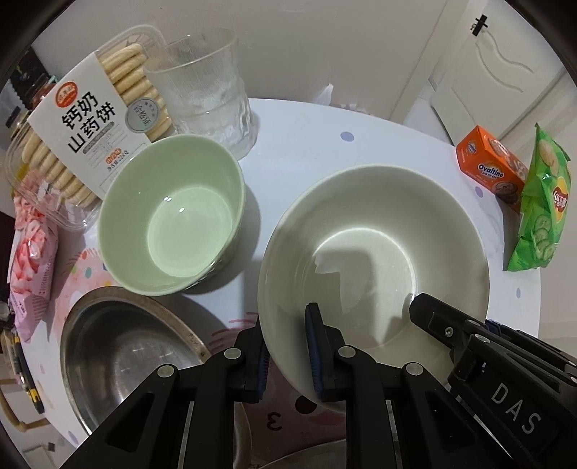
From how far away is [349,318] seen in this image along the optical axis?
0.423 ft

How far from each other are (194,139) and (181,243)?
0.09m

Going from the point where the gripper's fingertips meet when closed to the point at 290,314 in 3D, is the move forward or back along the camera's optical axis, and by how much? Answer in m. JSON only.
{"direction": "back", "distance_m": 0.022}

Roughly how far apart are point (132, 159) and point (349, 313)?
19.1 cm

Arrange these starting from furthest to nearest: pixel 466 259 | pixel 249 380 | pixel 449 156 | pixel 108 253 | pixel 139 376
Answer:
1. pixel 449 156
2. pixel 139 376
3. pixel 108 253
4. pixel 466 259
5. pixel 249 380

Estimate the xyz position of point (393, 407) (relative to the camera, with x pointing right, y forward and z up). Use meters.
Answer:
(0.038, 0.061, -0.057)

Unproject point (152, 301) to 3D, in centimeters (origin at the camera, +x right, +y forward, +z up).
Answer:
(-8.3, 11.5, -2.9)

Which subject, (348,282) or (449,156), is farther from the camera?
(449,156)

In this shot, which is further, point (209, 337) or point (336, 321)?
point (209, 337)

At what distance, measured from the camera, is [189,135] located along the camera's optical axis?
0.432ft

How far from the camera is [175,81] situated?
0.312 ft

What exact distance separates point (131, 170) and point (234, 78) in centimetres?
10.5

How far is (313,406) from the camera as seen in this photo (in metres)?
0.15

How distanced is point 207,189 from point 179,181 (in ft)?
0.09

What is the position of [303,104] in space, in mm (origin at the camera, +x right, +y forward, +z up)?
(16, 218, 174)

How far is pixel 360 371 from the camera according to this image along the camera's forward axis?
0.210ft

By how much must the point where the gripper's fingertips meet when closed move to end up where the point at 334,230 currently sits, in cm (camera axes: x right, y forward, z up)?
(2.7, 0.1, 4.9)

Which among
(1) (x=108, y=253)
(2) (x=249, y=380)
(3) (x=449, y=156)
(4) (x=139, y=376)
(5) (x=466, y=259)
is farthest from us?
(3) (x=449, y=156)

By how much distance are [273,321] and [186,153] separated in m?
0.14

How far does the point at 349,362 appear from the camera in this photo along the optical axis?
0.228 feet

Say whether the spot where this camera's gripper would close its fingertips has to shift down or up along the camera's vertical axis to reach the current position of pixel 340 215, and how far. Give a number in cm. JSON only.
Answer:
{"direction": "up", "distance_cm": 5.7}

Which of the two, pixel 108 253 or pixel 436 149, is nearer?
pixel 108 253

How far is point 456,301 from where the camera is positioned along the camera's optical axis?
99 millimetres

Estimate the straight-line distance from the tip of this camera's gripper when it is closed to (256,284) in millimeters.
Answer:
49

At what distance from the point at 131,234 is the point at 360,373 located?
0.18m

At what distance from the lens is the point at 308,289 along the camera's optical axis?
13.2cm

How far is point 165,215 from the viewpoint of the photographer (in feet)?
0.59
